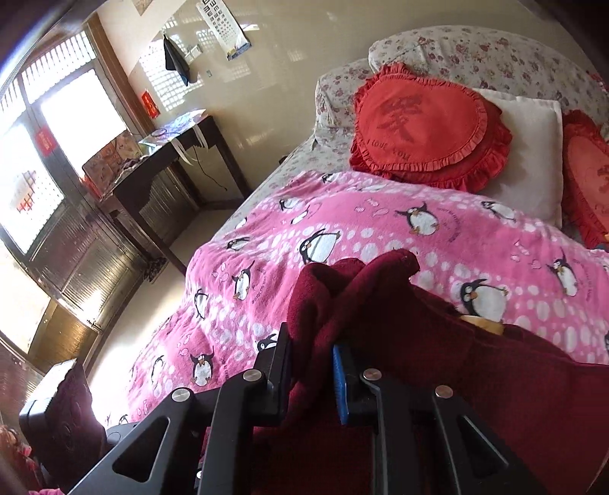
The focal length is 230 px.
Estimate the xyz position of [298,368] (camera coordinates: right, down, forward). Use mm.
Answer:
(-3, 44, 99)

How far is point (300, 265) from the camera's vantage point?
280mm

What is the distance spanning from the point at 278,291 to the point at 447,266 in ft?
0.627

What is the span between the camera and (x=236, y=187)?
174.0cm

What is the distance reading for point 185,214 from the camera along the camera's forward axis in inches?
85.00

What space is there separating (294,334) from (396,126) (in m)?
0.543

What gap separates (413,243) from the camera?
223 millimetres

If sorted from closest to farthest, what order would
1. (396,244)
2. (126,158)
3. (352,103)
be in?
(396,244)
(352,103)
(126,158)

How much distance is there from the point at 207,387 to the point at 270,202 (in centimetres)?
38.2

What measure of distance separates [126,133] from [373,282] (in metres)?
2.151

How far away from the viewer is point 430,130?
383 mm

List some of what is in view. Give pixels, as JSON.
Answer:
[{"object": "white pillow", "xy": [533, 152]}]

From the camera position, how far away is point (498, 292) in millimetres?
168

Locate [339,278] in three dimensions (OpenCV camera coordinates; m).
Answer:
(0.017, 0.004, 0.120)

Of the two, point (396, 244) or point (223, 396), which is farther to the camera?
point (396, 244)

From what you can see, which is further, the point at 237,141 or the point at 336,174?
the point at 237,141

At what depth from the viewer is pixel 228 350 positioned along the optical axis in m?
0.285
